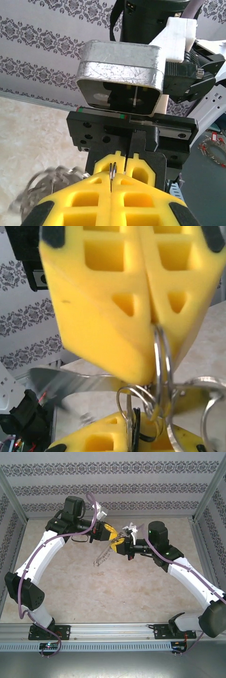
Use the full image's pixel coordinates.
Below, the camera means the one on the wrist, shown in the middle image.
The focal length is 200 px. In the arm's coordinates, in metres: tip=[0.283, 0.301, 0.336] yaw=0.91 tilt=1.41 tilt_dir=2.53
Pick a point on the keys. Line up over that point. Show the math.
Keys: at (134, 439)
Where the gripper would land: (132, 422)
Error right in the image ≈ 0.005 m
Error up in the image ≈ -0.018 m
Image right, in the arm's axes = (cos(yaw), sin(yaw)) = (cos(0.91), sin(0.91)) = (0.614, 0.790)
Image up, in the arm's axes = (-sin(yaw), cos(yaw)) = (-0.790, 0.614)
Move = error right · image right + error up · image up = 0.005 · (0.614, 0.790) + (-0.018) · (-0.790, 0.614) = (0.017, -0.007) m
Target = tip + move = (0.283, 0.301) + (0.017, -0.007) = (0.300, 0.294) m
Length of the move = √(0.017² + (-0.007)²) = 0.018 m
Already lined up (within 0.02 m)? 0.018 < 0.02, so yes
